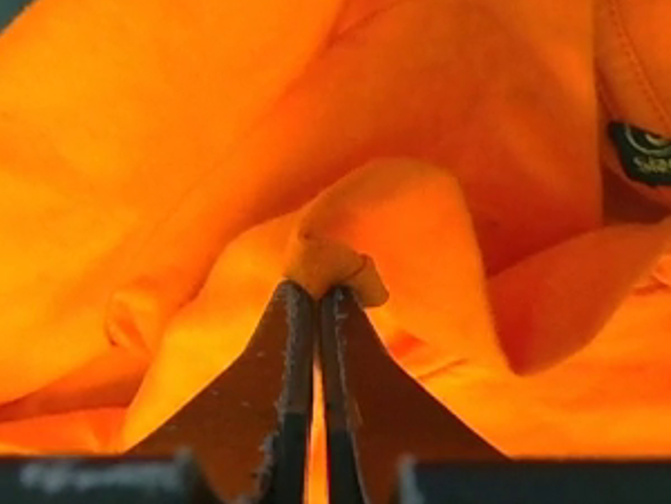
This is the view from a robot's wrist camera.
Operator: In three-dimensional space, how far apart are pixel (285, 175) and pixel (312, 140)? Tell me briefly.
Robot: Best guess: 0.6 inches.
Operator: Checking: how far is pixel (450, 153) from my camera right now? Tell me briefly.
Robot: The depth is 8.3 inches.
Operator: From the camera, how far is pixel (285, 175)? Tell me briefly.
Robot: Depth: 9.3 inches.
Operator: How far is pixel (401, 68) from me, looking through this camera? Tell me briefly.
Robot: It's about 8.1 inches away.
